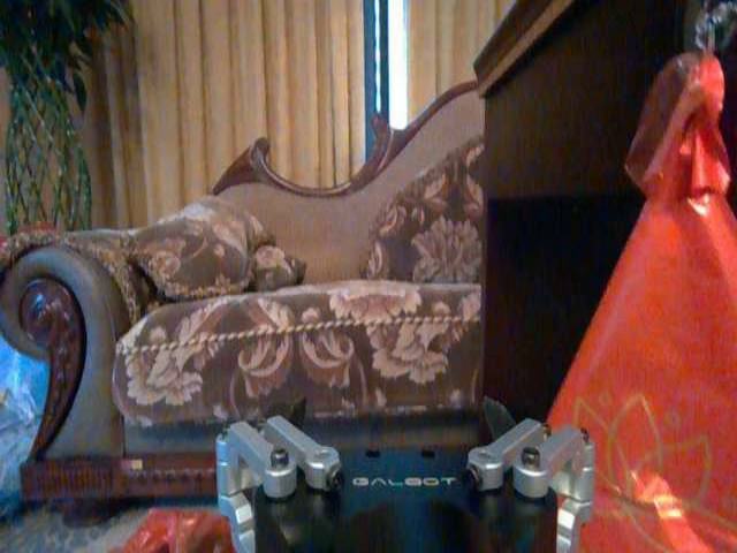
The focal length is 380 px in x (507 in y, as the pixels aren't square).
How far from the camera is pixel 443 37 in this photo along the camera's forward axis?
7.372 ft

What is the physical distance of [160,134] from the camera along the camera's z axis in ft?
7.373

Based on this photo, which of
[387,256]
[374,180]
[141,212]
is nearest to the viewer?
[387,256]

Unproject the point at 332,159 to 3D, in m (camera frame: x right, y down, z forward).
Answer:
(-0.242, -0.562, 2.247)

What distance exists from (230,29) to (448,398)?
2.148 metres

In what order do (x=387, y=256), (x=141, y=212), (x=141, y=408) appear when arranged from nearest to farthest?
(x=141, y=408)
(x=387, y=256)
(x=141, y=212)

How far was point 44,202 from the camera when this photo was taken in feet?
5.930

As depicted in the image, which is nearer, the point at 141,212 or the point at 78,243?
the point at 78,243

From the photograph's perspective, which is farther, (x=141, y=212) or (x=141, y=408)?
(x=141, y=212)

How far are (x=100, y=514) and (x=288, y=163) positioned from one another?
1.607m

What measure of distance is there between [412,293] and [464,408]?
9.97 inches

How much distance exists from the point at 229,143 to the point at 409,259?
139.7 cm

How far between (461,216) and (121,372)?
119.2cm

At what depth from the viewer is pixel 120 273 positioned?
3.322 ft

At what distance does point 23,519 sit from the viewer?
3.505ft

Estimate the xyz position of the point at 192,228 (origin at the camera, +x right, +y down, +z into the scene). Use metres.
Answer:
(-0.536, -0.125, 1.114)

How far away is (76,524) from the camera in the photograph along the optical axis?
40.75 inches

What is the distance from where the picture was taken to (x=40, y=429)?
1002 mm

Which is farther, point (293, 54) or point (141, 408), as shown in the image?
point (293, 54)

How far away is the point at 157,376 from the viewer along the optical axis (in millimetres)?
913

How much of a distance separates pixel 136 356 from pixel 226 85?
5.598ft

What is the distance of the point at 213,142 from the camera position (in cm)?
225.3

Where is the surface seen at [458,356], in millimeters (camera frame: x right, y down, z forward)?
(209, 131, 911)
